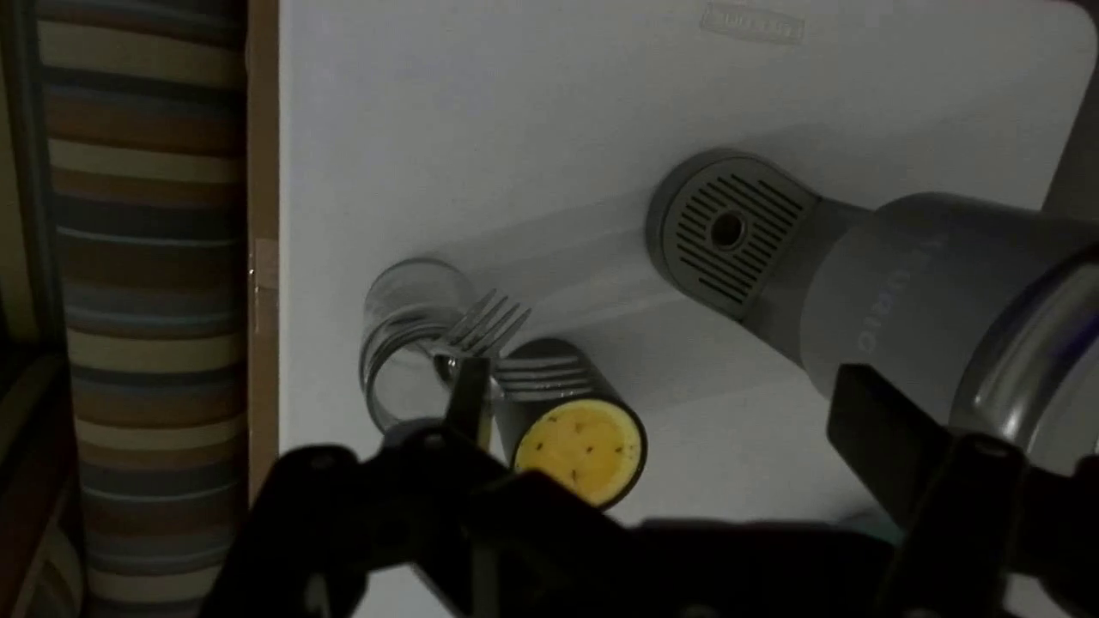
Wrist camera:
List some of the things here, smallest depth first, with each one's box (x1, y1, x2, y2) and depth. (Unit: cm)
1. gray coffee machine: [647, 150, 1099, 473], 22.1 cm
2. metal fork: [493, 354, 595, 402], 30.3 cm
3. metal fork: [428, 289, 531, 384], 31.2 cm
4. clear drinking glass: [360, 258, 476, 433], 39.8 cm
5. striped cushion: [37, 0, 246, 616], 41.8 cm
6. striped cushion: [0, 348, 84, 618], 48.7 cm

